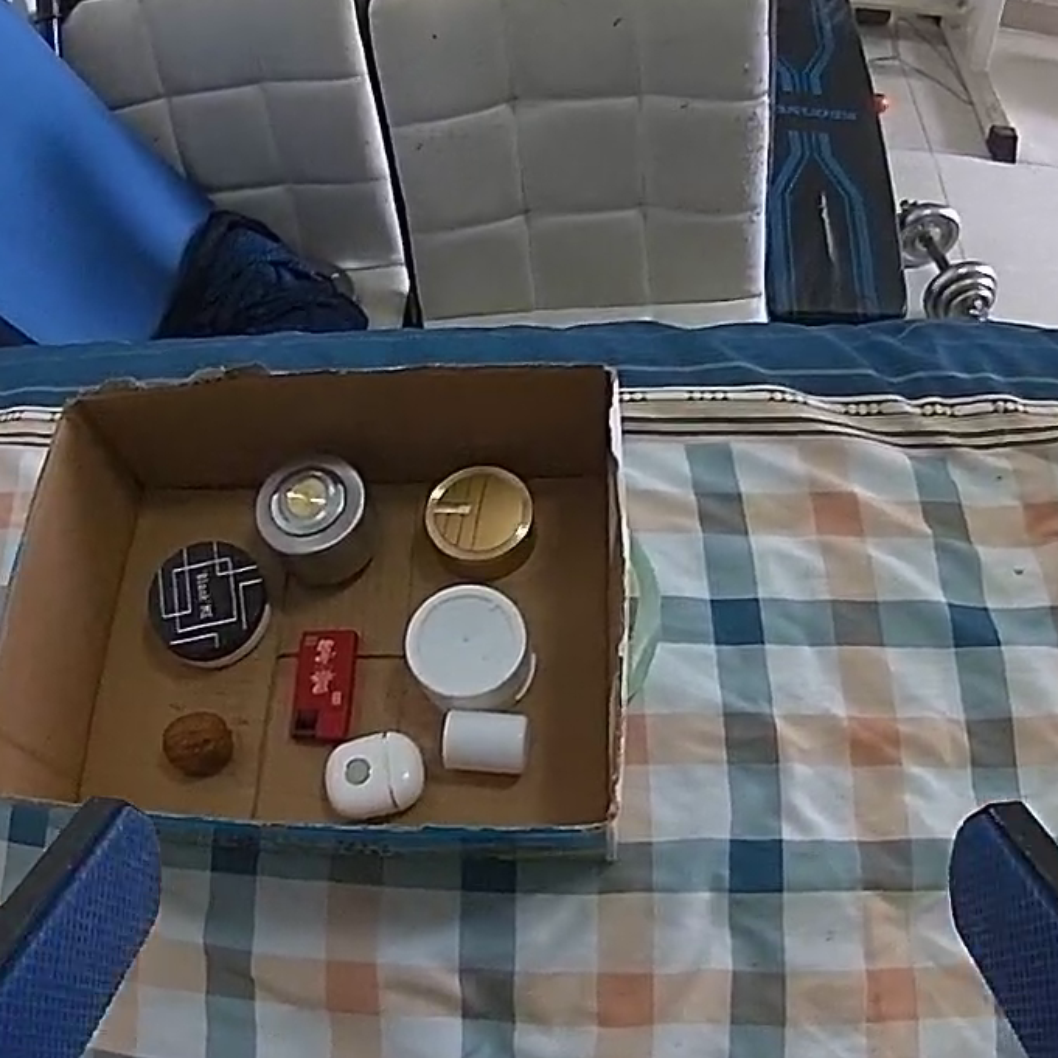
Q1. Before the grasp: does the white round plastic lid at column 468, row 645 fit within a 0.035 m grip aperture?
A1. no

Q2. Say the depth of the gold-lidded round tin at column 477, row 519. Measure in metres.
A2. 0.557

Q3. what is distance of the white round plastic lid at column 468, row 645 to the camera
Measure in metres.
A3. 0.510

